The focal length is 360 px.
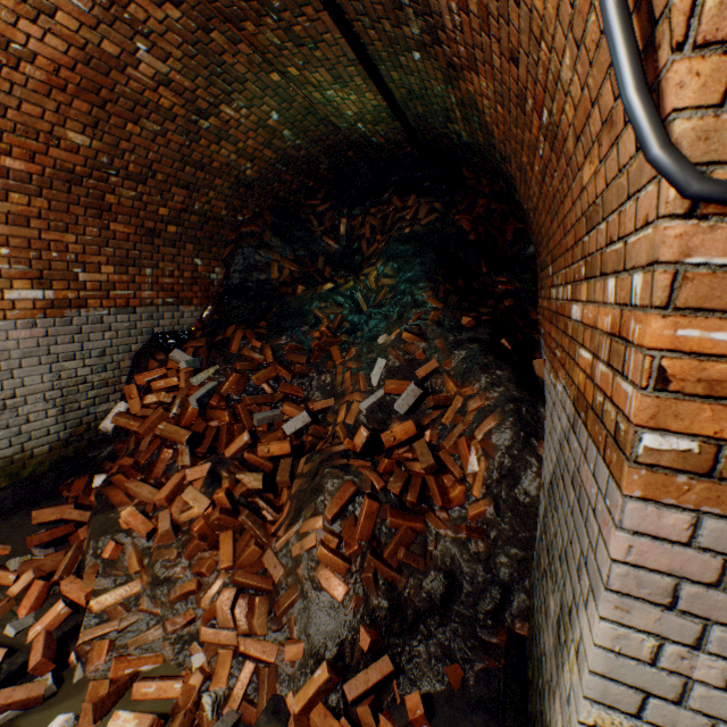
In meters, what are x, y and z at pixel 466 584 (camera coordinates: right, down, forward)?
(0.69, 1.49, 2.45)

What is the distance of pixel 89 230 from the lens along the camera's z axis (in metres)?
3.75

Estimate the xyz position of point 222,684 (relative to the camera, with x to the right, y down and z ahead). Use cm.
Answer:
(-95, 216, 245)

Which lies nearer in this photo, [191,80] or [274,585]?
[274,585]

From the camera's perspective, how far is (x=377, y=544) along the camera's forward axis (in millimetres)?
2615

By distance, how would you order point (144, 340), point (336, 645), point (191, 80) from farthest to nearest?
point (144, 340), point (191, 80), point (336, 645)

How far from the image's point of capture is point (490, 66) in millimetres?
2344

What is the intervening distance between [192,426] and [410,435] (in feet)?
7.25

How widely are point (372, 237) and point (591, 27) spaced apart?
4.80 meters

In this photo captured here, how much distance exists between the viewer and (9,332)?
3334 millimetres

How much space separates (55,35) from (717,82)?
13.1ft

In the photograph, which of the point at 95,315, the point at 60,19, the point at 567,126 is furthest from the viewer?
the point at 95,315

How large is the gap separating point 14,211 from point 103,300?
3.58 feet

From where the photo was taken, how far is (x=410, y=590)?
2.52 m

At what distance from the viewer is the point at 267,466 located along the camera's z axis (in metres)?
3.78

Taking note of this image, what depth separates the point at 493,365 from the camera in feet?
9.80

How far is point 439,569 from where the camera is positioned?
2.53 metres

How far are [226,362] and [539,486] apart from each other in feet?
10.6

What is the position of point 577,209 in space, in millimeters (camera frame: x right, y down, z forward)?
(985, -708, 1672)

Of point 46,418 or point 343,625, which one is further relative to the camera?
point 46,418

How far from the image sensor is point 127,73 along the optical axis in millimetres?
3127

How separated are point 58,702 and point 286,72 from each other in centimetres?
530
